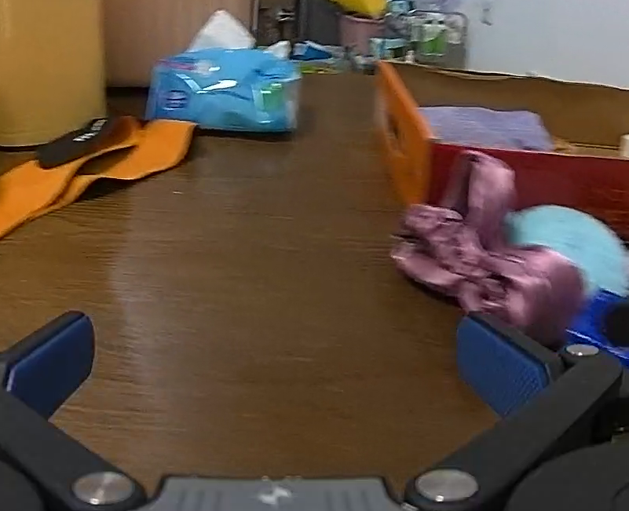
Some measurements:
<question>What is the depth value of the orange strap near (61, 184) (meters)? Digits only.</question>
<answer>0.376</answer>
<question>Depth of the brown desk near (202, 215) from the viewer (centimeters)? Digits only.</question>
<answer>37.8</answer>
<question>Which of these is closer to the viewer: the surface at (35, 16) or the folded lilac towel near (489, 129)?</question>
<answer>surface at (35, 16)</answer>
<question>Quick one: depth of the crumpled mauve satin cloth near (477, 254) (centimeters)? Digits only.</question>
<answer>29.0</answer>
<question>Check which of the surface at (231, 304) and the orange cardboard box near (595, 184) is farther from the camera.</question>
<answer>orange cardboard box near (595, 184)</answer>
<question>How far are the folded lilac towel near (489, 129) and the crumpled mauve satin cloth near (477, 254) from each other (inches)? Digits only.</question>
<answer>9.1</answer>
